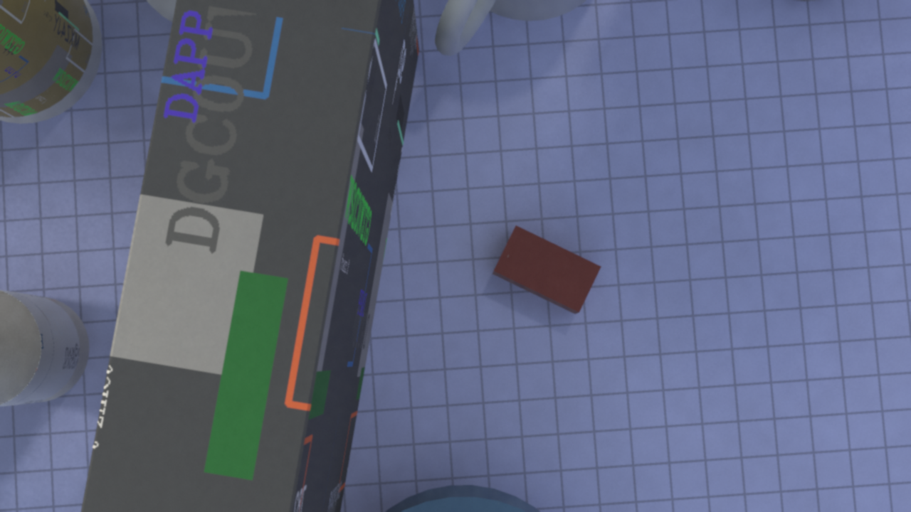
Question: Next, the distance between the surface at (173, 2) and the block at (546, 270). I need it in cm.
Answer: 19.0

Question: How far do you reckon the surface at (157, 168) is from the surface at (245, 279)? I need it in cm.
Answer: 4.1

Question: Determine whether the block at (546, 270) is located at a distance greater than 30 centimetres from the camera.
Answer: Yes.

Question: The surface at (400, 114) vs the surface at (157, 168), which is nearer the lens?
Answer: surface at (157, 168)

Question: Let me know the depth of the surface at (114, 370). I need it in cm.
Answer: 36.1

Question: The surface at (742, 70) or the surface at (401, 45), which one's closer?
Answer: surface at (401, 45)

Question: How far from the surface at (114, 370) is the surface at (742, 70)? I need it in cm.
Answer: 32.6

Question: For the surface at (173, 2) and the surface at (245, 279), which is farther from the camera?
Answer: surface at (173, 2)

